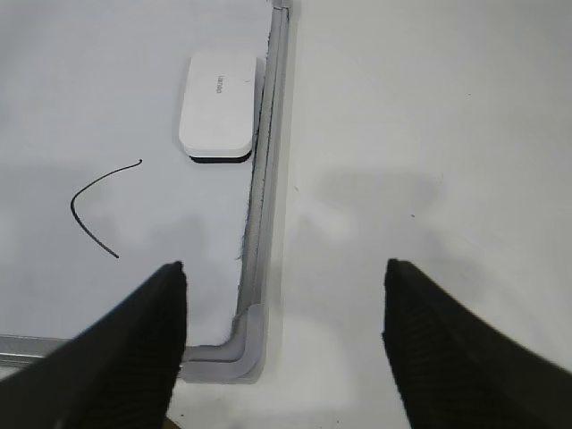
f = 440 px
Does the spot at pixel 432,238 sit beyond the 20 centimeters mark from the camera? Yes.
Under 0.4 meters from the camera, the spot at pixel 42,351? Yes.
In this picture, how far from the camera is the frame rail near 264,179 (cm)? Roughly 36.3 centimeters.
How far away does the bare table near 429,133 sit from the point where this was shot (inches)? It's roughly 16.1 inches from the lens.
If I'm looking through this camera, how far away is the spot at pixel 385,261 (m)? The spot at pixel 385,261 sits about 0.332 meters away.
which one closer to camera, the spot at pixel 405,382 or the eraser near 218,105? The spot at pixel 405,382 is closer.
